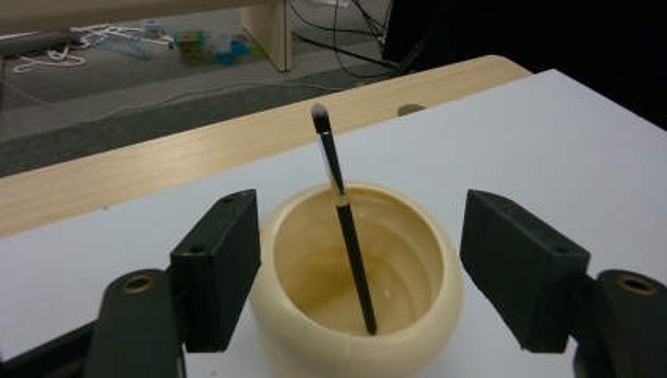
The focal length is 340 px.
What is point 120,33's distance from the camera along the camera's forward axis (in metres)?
1.860

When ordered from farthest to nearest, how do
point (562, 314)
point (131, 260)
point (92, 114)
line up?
point (92, 114) > point (131, 260) > point (562, 314)

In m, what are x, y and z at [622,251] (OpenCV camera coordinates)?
(0.251, 0.054, 0.294)

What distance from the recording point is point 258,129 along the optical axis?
39.4 cm

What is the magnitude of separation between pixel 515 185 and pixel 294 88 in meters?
1.438

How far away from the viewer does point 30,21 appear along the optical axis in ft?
3.453

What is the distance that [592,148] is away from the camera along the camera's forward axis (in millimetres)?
388

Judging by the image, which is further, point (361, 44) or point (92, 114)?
point (361, 44)

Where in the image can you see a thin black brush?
(343, 216)

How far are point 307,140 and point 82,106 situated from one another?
1.488m

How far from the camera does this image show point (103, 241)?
25.9 centimetres

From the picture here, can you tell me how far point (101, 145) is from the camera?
127.5 centimetres

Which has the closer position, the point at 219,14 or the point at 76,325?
the point at 76,325

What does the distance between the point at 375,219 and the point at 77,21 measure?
4.656ft

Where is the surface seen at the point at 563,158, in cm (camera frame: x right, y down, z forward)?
(25.3, -3.4, 37.2)

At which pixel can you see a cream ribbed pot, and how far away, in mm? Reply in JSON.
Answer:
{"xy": [401, 276], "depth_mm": 213}

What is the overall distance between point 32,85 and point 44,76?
8.1cm

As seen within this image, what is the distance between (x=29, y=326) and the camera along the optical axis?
0.695 feet

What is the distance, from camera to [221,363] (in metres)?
0.208
